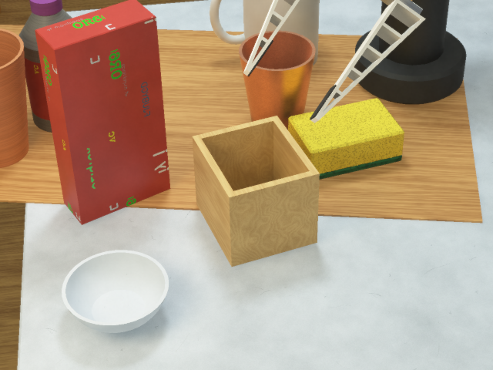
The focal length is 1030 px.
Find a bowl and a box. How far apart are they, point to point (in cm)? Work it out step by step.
Bowl: at (115, 290), depth ≈ 85.9 cm
Box: at (105, 108), depth ≈ 87.2 cm
Difference in the image plane ≈ 15.4 cm
Depth difference = 87.2 − 85.9 = 1.3 cm
Total distance = √(difference in the image plane² + depth difference²) = √(15.4² + 1.3²) = 15.5 cm
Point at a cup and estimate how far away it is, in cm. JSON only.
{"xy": [278, 84], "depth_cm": 98.2}
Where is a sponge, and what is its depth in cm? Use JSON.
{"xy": [349, 138], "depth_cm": 96.3}
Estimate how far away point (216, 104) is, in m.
1.07
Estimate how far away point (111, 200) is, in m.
0.93
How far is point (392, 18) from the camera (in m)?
1.04
